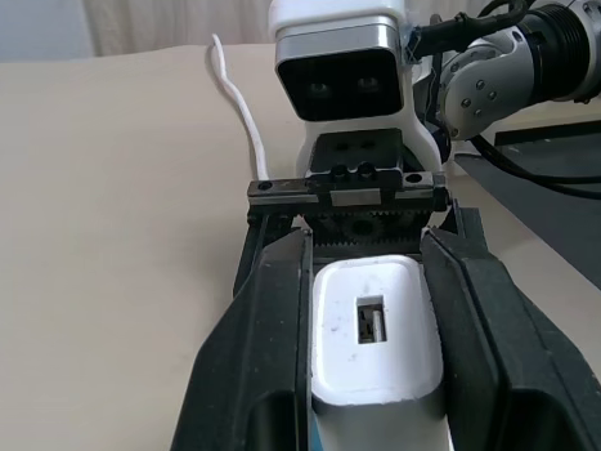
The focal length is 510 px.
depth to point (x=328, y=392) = 0.075 meters
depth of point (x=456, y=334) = 0.073 meters
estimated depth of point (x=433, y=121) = 0.265 meters
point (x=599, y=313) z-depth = 0.221 meters
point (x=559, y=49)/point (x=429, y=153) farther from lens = Point (x=559, y=49)
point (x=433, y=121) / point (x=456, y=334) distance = 0.210 meters
